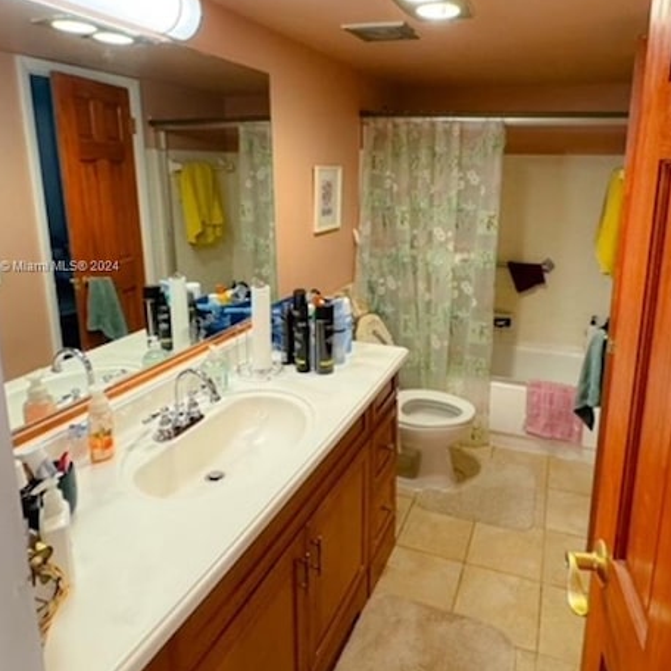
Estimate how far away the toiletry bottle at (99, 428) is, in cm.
128.6
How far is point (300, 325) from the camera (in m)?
1.89
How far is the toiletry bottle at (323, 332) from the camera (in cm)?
188.1
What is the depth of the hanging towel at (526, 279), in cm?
356.1
